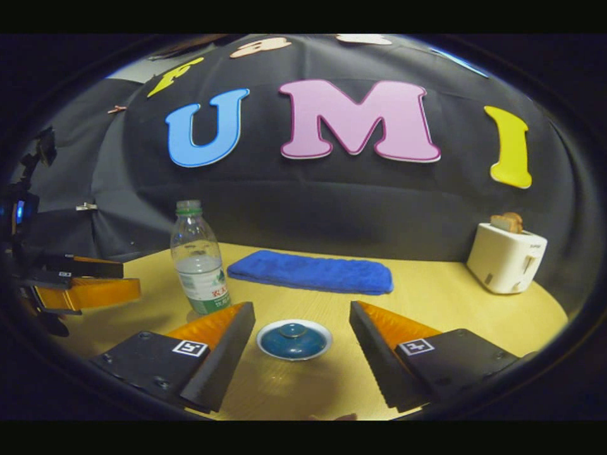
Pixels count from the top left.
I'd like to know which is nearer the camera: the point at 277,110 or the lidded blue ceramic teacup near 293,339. Of the point at 277,110 and the lidded blue ceramic teacup near 293,339, the camera is closer to the lidded blue ceramic teacup near 293,339.
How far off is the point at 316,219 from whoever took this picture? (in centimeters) Relative to the camera, the point at 316,219 sits at a depth of 48.9 cm.
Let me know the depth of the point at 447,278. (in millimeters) The point at 447,278 appears at a camera distance of 352 mm.
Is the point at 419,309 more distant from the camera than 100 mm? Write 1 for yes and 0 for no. 1
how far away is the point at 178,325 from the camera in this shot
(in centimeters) The distance from the camera to the point at 178,325 is 20.4 cm.
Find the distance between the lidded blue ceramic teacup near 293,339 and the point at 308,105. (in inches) Measured point to point, the lidded blue ceramic teacup near 293,339 and the point at 308,105 are 20.4 in apart.
